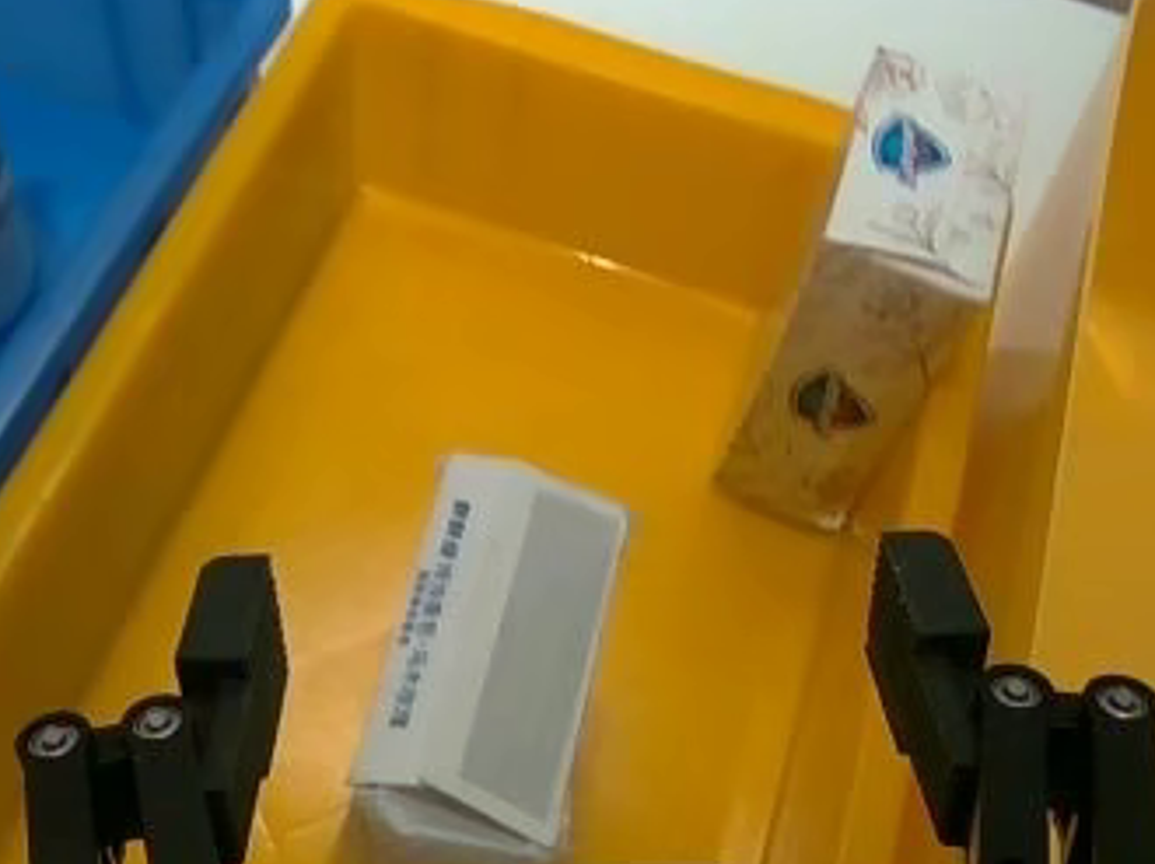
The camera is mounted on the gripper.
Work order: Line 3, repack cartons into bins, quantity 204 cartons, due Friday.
What would you say the width of the tan box near (841, 358) is (centimetres)? 3.1 centimeters
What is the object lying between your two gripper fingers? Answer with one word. Box
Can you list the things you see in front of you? I see two boxes, a yellow bin, part of a blue container, part of another yellow container and my two black gripper fingers.
Tell me how long the tan box near (841, 358) is, end to end. Report lengths in centimetres. 11.1 centimeters
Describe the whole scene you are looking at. I am looking down into a yellow plastic bin on a white surface. A white box with a grey panel lies near the front, and a box with a colourful logo leans against the far right side. Part of a blue container shows at the upper left, and my black gripper fingers frame the bottom of the view.
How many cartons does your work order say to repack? The work order says to repack 204 cartons.
